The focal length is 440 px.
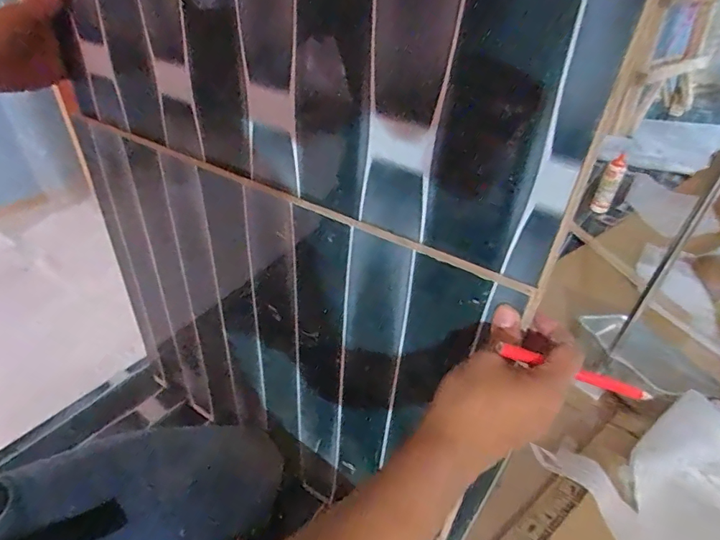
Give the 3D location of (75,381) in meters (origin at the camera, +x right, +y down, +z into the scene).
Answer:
(-0.805, 0.315, 1.234)

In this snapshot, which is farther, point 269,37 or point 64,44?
point 64,44

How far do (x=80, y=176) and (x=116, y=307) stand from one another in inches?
17.07

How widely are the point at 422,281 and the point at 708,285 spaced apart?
43.44 inches

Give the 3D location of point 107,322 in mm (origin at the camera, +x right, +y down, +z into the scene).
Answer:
(-746, 156, 1290)

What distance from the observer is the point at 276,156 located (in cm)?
42.6

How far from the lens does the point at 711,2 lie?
5.858ft

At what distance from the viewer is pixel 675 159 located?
5.768ft

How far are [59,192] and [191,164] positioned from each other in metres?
1.13

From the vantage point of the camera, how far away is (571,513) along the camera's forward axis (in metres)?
0.69

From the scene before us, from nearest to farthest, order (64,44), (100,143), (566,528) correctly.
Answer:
(64,44)
(100,143)
(566,528)

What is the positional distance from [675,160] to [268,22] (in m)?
1.95

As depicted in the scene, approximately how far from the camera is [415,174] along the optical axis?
0.36 meters

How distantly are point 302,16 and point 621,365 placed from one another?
2.727 ft

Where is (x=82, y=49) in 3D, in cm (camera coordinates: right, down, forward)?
(-32.4, -25.8, 51.0)

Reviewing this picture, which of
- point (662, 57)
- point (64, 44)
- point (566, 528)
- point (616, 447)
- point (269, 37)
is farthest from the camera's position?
point (662, 57)

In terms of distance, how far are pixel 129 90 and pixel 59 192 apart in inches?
41.69

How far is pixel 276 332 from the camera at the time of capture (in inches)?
21.98

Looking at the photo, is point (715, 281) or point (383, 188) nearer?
point (383, 188)

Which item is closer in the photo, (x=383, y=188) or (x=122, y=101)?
(x=383, y=188)

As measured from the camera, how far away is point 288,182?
0.44m

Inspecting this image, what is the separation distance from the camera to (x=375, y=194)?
389mm

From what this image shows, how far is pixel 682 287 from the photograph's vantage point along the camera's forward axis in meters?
1.12
